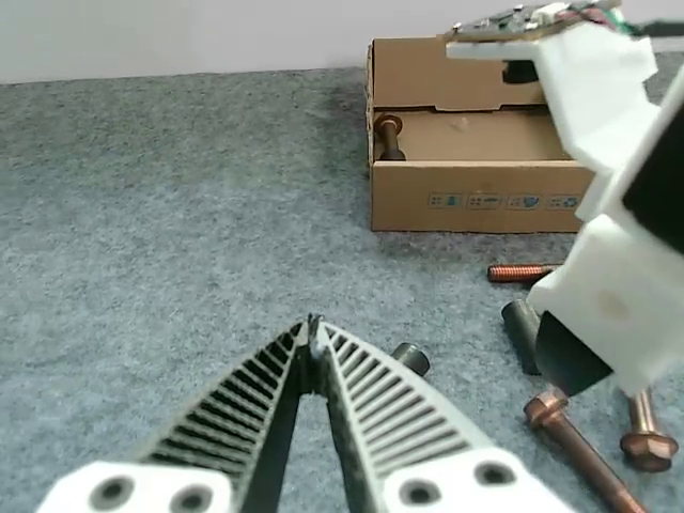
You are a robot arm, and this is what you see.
From the lens, pixel <428, 437> is about 0.088 m away.
From the lens, pixel <153, 491> is about 0.070 m away.
From the lens, pixel <523, 186> is about 0.268 m away.
From the lens, pixel <358, 399> is about 0.100 m away.
